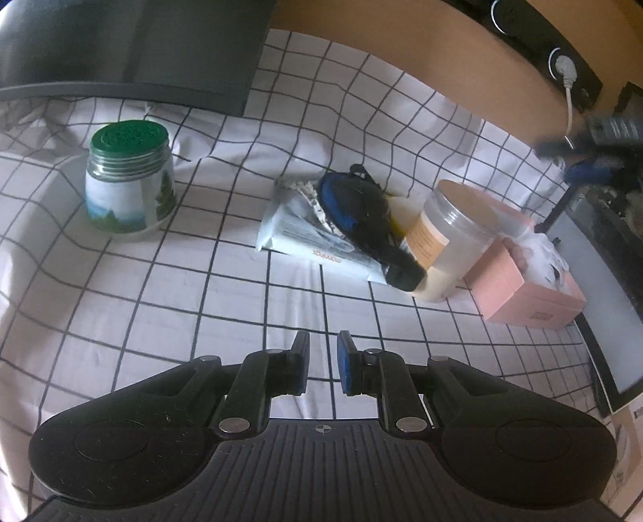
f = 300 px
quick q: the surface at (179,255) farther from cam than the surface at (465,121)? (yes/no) no
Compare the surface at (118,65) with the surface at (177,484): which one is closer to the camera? The surface at (177,484) is closer to the camera.
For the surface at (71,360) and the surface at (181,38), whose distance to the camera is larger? I think the surface at (181,38).
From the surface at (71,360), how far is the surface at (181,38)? Around 27.9cm.
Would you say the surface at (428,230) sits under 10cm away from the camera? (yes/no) no
